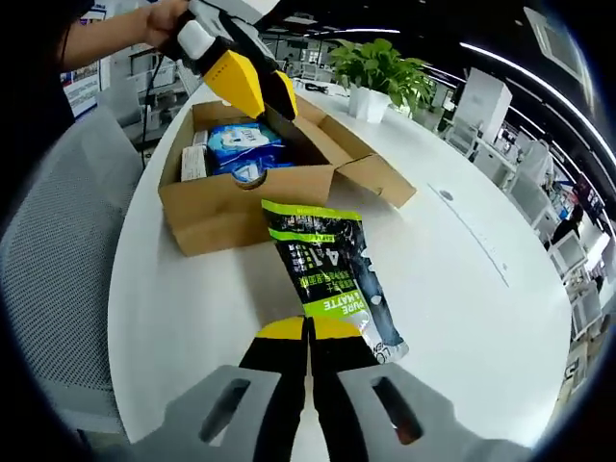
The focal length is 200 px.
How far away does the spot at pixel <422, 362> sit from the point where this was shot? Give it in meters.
0.147 m
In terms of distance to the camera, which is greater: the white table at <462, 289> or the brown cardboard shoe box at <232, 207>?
the white table
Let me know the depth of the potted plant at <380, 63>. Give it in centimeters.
47.8 cm
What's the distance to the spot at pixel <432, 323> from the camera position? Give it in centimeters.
17.8 cm
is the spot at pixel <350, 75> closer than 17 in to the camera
no
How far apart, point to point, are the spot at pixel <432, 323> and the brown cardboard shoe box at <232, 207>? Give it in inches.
9.4 in
